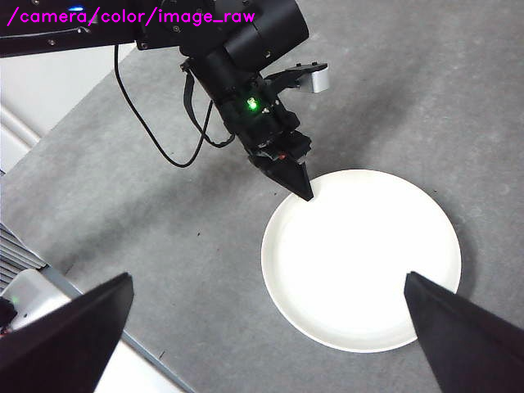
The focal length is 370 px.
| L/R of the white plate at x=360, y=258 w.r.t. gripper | right |
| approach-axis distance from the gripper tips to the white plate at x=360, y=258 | 264 mm |
